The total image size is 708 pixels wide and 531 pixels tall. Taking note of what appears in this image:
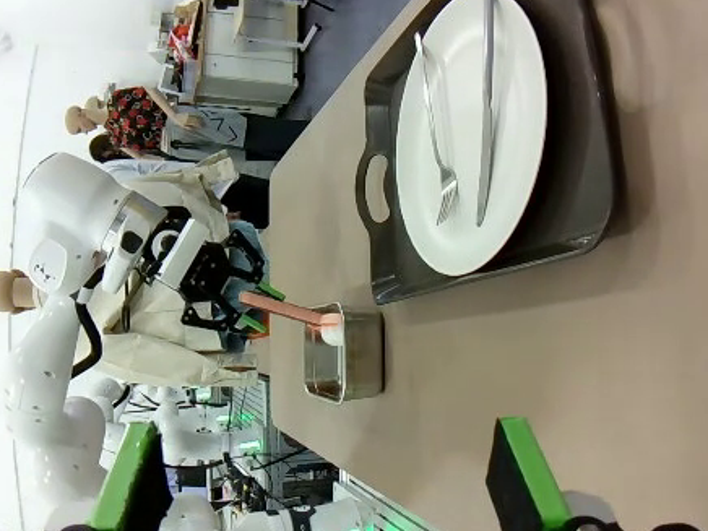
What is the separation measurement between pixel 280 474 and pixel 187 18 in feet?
10.04

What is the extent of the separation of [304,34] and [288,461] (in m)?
3.04

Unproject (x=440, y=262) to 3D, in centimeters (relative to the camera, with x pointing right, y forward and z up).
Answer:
(8.0, 54.1, 0.3)

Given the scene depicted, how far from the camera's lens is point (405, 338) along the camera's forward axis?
26.25 inches

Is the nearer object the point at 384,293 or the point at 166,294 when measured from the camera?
the point at 384,293

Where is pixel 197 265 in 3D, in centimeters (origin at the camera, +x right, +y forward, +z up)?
(-18.5, 68.1, 0.0)

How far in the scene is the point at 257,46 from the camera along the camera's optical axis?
396.1 cm

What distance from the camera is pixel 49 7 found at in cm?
361.8

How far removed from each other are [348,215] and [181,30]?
11.306 feet

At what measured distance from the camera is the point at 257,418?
7.857 ft

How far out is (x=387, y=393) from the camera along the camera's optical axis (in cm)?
70.7

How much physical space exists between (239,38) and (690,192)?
4.04 m

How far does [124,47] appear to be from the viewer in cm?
398.5

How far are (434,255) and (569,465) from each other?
0.24 m

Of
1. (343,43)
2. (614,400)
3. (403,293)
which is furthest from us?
(343,43)

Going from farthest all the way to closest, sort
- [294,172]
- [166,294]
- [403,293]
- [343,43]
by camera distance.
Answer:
[343,43]
[166,294]
[294,172]
[403,293]

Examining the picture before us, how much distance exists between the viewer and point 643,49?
33.4 cm

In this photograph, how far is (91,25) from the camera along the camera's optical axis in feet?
12.64

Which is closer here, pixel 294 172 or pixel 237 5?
pixel 294 172

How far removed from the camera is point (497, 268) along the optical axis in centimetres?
46.8

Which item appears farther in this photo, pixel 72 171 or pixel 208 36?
pixel 208 36

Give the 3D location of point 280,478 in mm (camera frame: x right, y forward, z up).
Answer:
(-285, 2177, -826)

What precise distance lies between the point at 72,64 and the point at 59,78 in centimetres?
14.8
